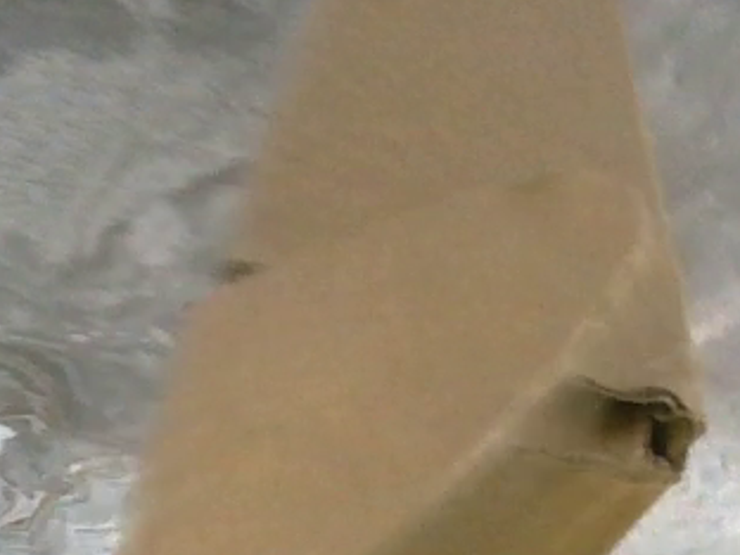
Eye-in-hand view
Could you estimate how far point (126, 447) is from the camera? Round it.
31 cm

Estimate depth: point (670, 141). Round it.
21 cm

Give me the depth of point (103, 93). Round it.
24 cm

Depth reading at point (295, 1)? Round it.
21 cm

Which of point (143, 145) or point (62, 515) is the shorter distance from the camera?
point (143, 145)

